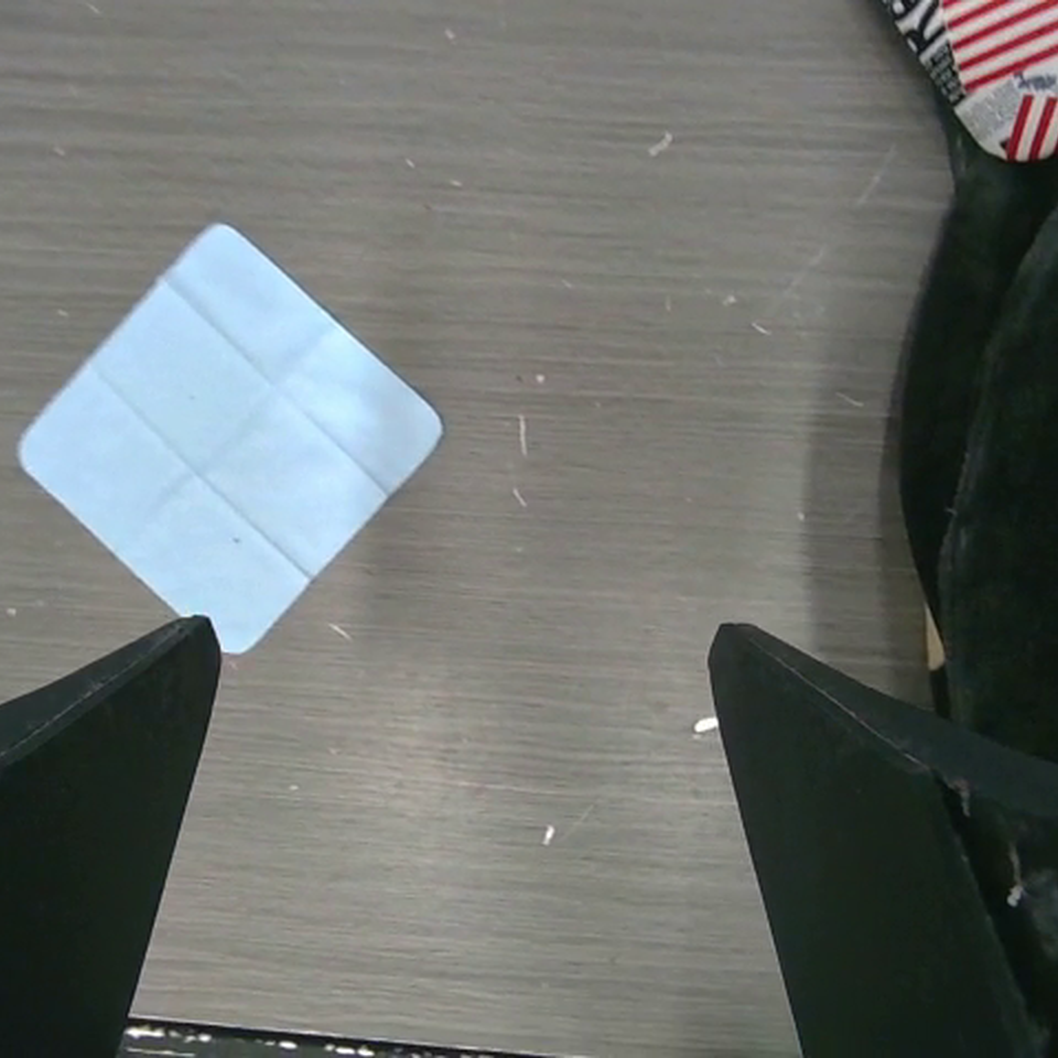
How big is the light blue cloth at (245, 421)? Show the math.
Actual size ~ 13.7 cm
Edges: (120, 558), (336, 322)
Apparent size = sqrt((336 - 120)**2 + (558 - 322)**2) = 320 px
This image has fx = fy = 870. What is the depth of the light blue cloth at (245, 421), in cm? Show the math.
Distance from the camera = focal length * actual size / apparent size = 870 * 13.7 / 320 = 37.2 cm
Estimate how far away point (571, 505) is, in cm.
36.8
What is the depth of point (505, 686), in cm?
36.9
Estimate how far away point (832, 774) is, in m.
0.10
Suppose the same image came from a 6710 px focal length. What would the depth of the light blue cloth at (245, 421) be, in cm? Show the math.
Distance from the camera = focal length * actual size / apparent size = 6710 * 13.7 / 320 = 287.3 cm
